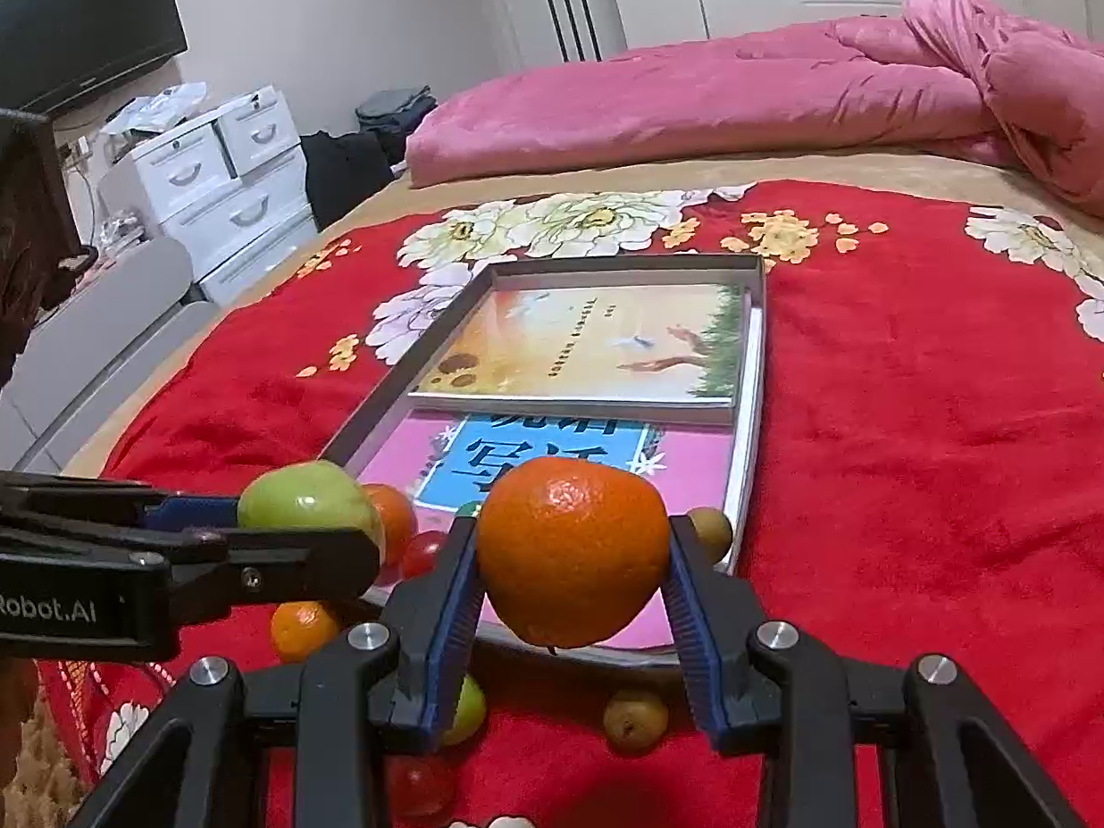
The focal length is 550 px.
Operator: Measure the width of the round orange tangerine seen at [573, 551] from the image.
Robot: 3.8cm wide.
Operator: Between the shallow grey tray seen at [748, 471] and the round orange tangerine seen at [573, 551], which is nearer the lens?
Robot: The round orange tangerine is nearer the lens.
